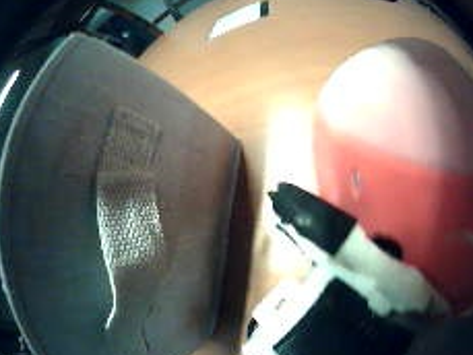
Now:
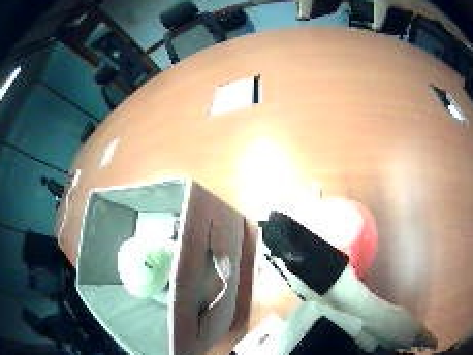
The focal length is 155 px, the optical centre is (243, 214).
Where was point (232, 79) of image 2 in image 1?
[235, 8]
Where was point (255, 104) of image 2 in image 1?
[262, 17]
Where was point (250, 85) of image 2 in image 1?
[258, 7]
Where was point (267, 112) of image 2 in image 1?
[281, 19]
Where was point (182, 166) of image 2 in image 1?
hidden
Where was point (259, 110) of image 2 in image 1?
[270, 20]
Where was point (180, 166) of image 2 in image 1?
hidden
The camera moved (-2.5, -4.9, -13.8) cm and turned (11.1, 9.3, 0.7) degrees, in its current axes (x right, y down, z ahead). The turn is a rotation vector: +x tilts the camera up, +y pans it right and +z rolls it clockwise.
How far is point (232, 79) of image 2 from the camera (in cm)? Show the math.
Match in image 1: (235, 8)
Lens distortion: too large to triangulate
Depth ≈ 43.6 cm
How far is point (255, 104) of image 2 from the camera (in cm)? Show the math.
Match in image 1: (262, 17)
Lens distortion: too large to triangulate
Depth ≈ 36.6 cm
